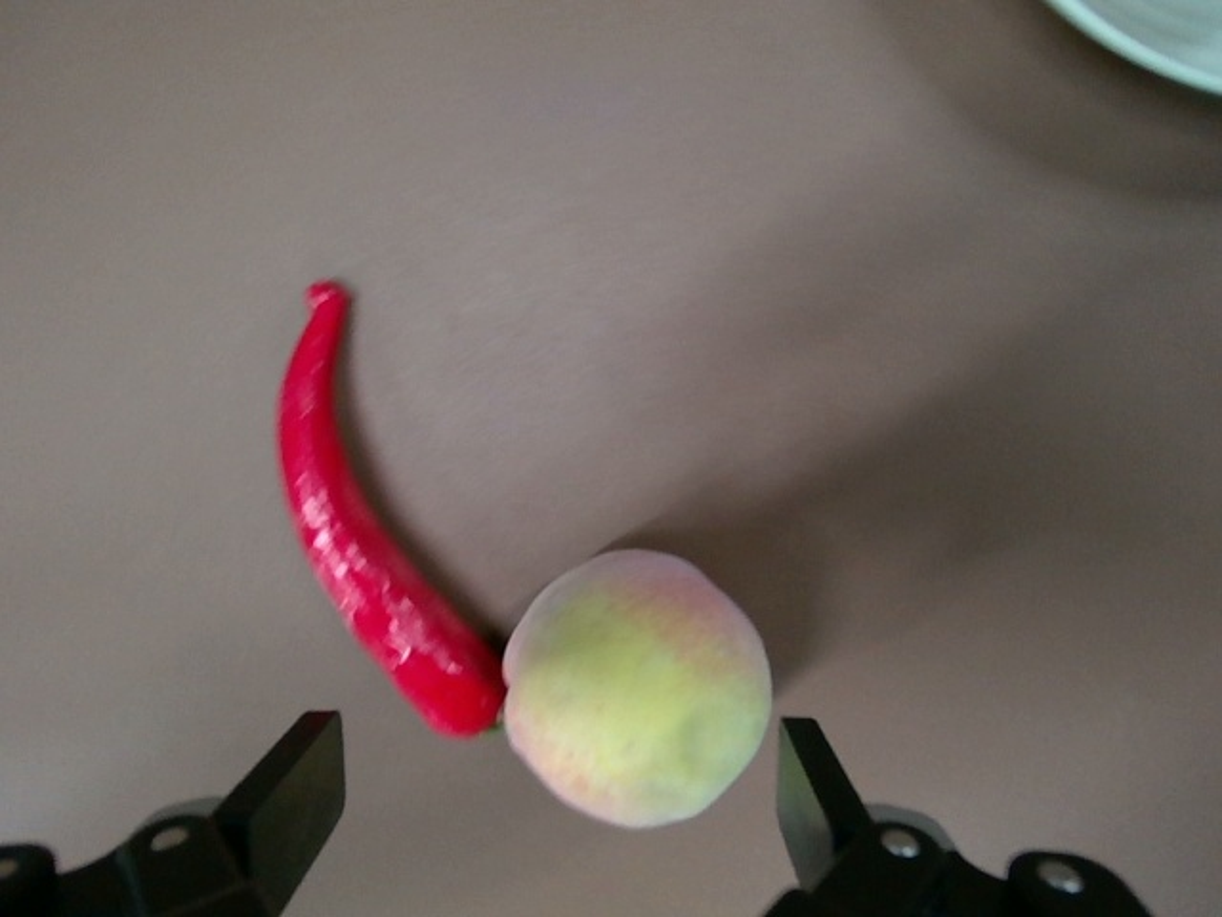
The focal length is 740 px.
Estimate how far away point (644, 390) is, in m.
0.241
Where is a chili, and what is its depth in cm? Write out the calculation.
Position in the image: (401, 619)
Endpoints: (296, 347), (454, 734)
Size in the image = sqrt((454 - 296)^2 + (734 - 347)^2) = 418 px
True size: about 14.0 cm
Depth = focal length * true size / size in the image = 740 * 14.0 / 418 = 24.8 cm
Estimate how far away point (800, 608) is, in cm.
24.8
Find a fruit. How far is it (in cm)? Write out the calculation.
Position in the image: (638, 705)
Endpoints: (539, 594), (730, 785)
Size in the image = sqrt((730 - 539)^2 + (785 - 594)^2) = 270 px
True size: about 7.2 cm
Depth = focal length * true size / size in the image = 740 * 7.2 / 270 = 19.7 cm
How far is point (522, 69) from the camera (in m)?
0.225
